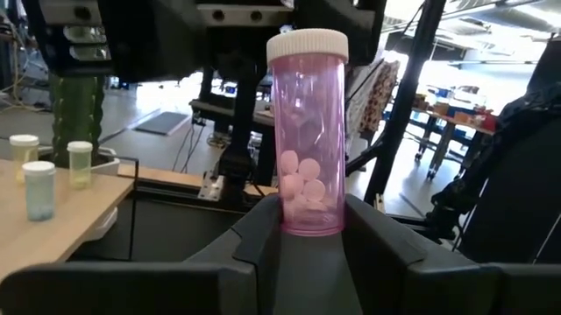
width of the pink bottle:
2.3 centimetres.
estimated depth of the white cap near (20, 140):
35.0 centimetres.
distance between the pink bottle near (307, 52) and the black bar near (408, 95):
64.7 centimetres.
distant one of the black bar near (408, 95), the pink bottle:
The black bar.
longest extent of the pink bottle:
6.7 centimetres.
